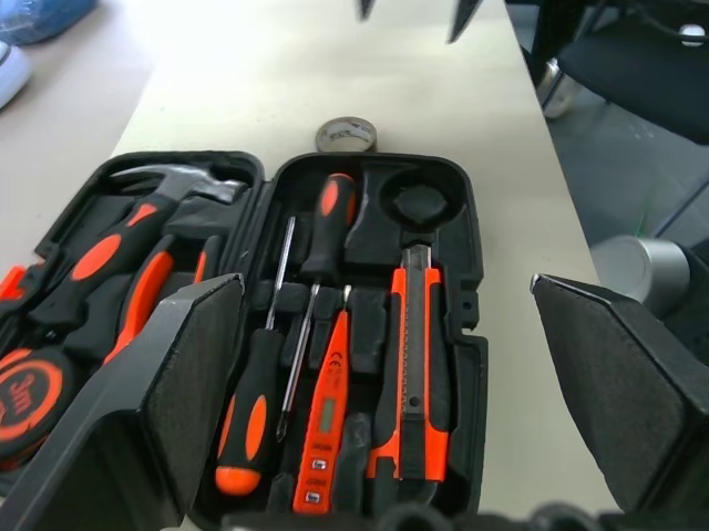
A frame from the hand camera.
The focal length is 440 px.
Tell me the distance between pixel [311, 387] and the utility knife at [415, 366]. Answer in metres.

0.058 metres.

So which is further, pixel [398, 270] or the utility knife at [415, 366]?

Pixel [398, 270].

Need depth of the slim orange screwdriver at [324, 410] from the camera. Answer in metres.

0.221 metres.

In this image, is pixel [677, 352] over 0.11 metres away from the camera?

Nope.

